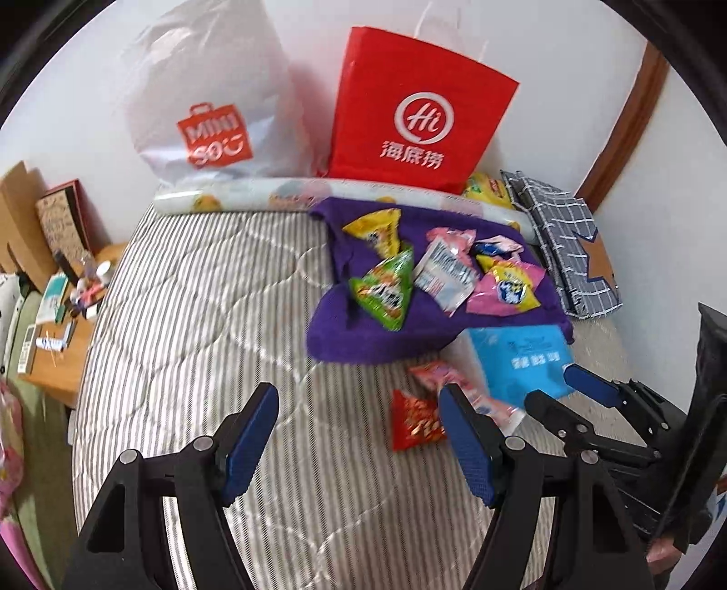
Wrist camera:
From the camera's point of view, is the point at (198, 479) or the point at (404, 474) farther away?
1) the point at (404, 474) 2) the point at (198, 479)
1)
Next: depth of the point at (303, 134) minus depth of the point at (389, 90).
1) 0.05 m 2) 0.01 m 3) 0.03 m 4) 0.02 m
1)
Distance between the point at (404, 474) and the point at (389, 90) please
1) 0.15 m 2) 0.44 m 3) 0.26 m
2)
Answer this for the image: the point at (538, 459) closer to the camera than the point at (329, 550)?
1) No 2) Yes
2)
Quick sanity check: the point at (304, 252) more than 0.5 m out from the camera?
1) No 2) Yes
1)
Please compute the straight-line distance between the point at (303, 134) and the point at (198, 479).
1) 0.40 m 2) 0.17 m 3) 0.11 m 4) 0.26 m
1)
